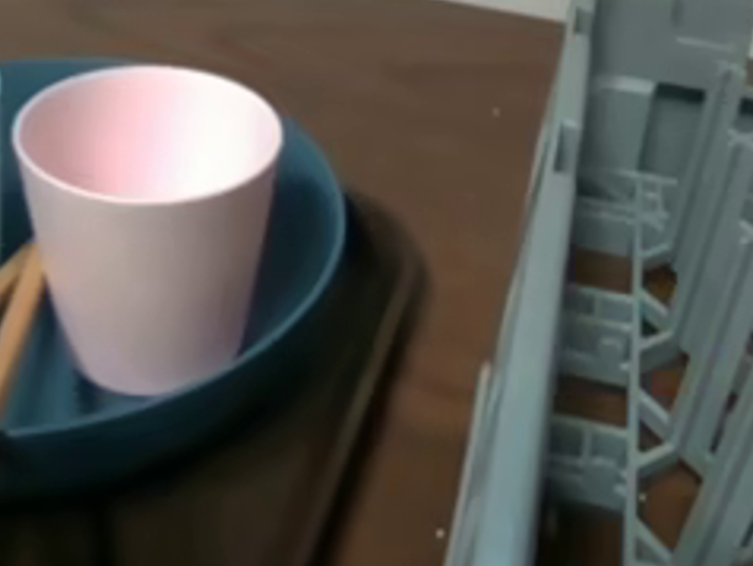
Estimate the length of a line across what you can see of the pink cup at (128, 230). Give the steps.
Real size ≈ 6.0 cm
Opposite edges: (39, 230), (264, 230)
Apparent size = 264 - 39 = 225 px
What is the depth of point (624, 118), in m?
0.416
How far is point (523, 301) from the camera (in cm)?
22.3
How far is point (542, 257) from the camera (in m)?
0.237
